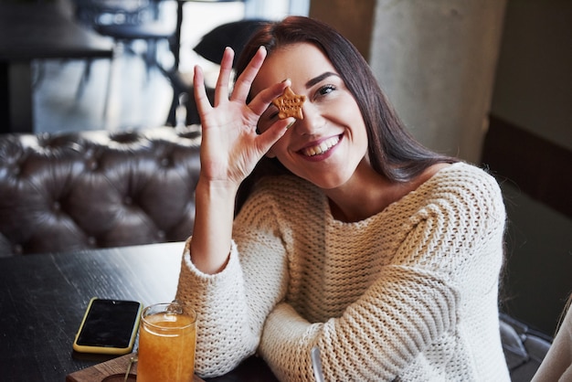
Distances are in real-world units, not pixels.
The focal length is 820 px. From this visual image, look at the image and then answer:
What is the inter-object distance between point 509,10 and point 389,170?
1432 mm

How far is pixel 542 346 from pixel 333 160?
81cm

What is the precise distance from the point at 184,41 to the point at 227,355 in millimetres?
5727

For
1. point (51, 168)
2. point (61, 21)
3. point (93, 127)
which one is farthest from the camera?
point (93, 127)

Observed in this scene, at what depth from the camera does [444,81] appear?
2.71 metres

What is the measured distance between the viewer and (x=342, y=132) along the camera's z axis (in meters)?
1.46

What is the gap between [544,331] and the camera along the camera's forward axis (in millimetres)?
2701

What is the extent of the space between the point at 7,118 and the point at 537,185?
8.11ft

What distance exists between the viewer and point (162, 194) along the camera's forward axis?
8.57ft

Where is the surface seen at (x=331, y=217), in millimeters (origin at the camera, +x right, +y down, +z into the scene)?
(88, 52, 1585)

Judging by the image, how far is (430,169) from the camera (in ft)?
4.98

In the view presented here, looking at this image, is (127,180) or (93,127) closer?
(127,180)

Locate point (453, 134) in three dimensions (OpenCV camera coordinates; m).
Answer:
(0.57, -0.19, 2.80)

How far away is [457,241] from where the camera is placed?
1.35 meters

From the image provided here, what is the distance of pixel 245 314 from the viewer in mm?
1457

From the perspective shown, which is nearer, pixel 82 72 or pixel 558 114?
pixel 558 114

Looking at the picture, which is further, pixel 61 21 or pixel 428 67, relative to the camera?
pixel 61 21

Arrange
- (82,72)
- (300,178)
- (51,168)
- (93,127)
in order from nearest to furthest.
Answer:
(300,178), (51,168), (93,127), (82,72)

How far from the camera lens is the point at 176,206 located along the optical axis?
105 inches

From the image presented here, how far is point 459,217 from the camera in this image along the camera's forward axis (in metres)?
1.36

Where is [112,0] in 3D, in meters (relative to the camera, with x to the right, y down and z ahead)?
(-1.46, -1.60, 6.88)

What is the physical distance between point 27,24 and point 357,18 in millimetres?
2119

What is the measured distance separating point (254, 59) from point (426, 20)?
4.36 feet
